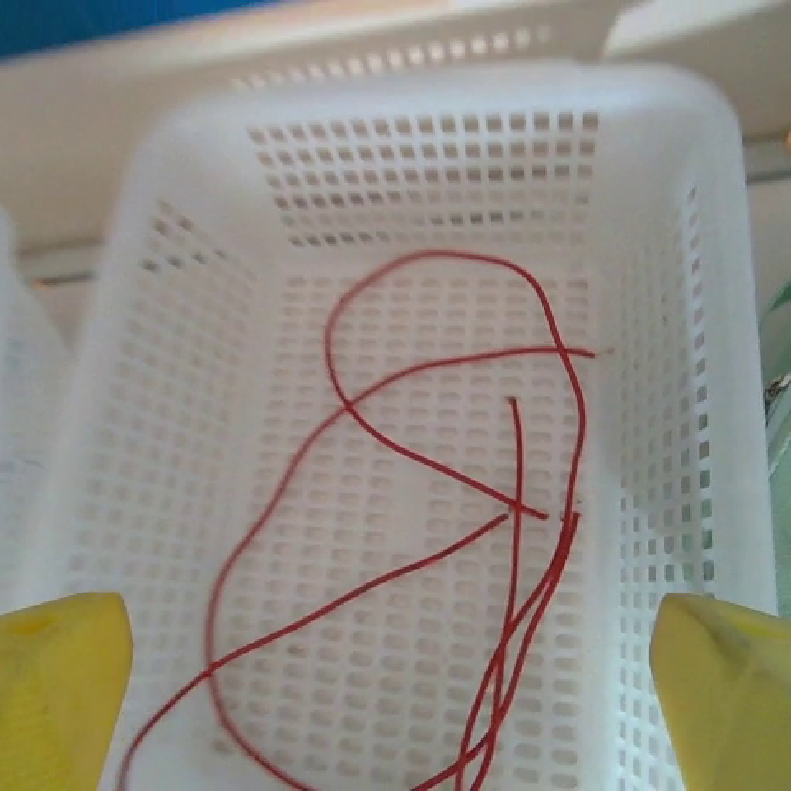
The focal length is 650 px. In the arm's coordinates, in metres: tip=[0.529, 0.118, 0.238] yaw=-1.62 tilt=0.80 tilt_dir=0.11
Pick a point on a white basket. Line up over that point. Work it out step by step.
White basket: pixel (592, 173)
Going straight down, the gripper lands at: (466, 614)
Gap right in the picture ≈ 0.068 m
Gap up in the picture ≈ 0.197 m
Picture right, in the arm's axes = (cos(yaw), sin(yaw)) = (cos(-1.62), sin(-1.62)) = (-0.049, -0.999)
Picture up, in the arm's axes = (-sin(yaw), cos(yaw)) = (0.999, -0.049)
Move = gap right × picture right + gap up × picture up = 0.068 × (-0.049, -0.999) + 0.197 × (0.999, -0.049) = (0.193, -0.078) m
New position = tip + move = (0.529, 0.118) + (0.193, -0.078) = (0.722, 0.040) m
Distance to move = √(0.193² + (-0.078)²) = 0.208 m
Lined up to begin with (within 0.02 m)? 0.208 ≥ 0.02, so no
